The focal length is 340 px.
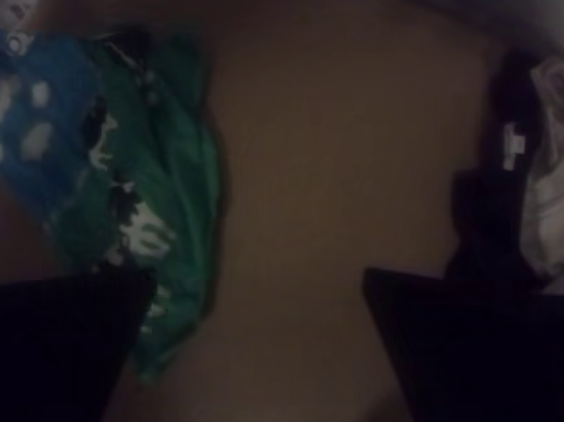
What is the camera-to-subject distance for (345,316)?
32.4 cm

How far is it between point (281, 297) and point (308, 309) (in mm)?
31

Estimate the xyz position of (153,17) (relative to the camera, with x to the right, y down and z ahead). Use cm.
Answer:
(-20.4, -31.1, 44.7)

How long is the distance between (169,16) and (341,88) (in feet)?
0.988

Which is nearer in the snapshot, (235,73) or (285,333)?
(285,333)

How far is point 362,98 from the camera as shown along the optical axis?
0.371m

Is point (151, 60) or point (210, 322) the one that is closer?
point (210, 322)

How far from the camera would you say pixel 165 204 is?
343 mm

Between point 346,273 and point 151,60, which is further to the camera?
point 151,60

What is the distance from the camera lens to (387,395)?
300mm

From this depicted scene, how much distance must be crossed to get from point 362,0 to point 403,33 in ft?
0.271

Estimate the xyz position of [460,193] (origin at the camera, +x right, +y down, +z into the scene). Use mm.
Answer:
(197, -17, 334)

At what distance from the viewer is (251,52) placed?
0.405 m

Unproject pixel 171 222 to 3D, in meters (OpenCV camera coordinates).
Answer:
(-0.116, 0.013, 0.340)

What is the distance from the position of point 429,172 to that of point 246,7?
0.342 metres

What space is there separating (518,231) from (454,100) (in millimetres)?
196

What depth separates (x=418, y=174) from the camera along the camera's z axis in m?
0.345

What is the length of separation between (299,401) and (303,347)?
6.2 centimetres

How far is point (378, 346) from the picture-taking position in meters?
0.313

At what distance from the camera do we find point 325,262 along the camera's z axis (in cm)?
33.8

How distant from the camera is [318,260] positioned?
340mm
